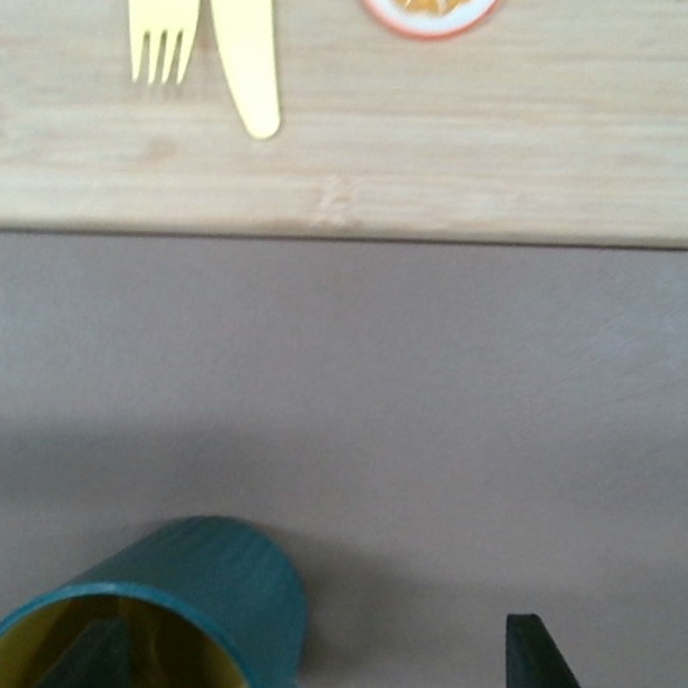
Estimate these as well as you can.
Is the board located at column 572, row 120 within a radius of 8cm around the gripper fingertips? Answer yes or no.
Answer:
No
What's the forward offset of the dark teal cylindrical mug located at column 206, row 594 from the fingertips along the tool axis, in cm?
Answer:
0.8cm
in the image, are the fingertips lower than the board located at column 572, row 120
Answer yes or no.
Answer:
Yes
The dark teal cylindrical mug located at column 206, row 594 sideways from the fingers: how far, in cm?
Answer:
Left by 3.0cm
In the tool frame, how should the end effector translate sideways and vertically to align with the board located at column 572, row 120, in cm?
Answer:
Right by 8.7cm and up by 14.8cm
